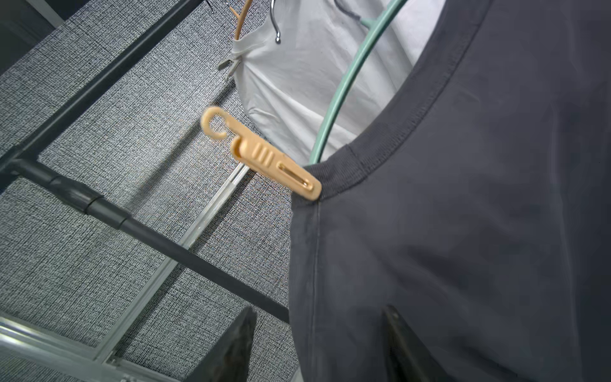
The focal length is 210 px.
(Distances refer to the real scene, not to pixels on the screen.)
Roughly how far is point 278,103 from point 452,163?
0.41m

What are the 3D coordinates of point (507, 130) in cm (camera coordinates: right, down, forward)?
(9.6, -3.0, 10.5)

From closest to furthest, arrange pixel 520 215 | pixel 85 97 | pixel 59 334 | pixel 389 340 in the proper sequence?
pixel 389 340
pixel 520 215
pixel 85 97
pixel 59 334

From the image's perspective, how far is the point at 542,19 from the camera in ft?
0.34

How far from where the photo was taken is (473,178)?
0.10 metres

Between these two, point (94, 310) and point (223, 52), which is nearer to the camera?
point (94, 310)

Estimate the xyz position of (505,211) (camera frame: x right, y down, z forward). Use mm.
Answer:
(92, 7, 102)

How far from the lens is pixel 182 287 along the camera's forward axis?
1.884ft

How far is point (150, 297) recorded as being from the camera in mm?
535

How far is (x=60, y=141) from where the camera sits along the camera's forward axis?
0.46 m

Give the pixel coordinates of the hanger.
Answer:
[334,109]

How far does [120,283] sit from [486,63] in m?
0.73

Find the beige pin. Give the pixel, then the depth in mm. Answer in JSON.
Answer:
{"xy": [274, 165], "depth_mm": 95}

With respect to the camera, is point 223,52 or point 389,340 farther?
point 223,52

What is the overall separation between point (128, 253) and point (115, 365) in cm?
25.0

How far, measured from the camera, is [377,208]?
0.11m

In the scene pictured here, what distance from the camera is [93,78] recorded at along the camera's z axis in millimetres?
322

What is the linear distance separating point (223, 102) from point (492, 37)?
62.3cm

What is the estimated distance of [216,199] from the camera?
58.9cm
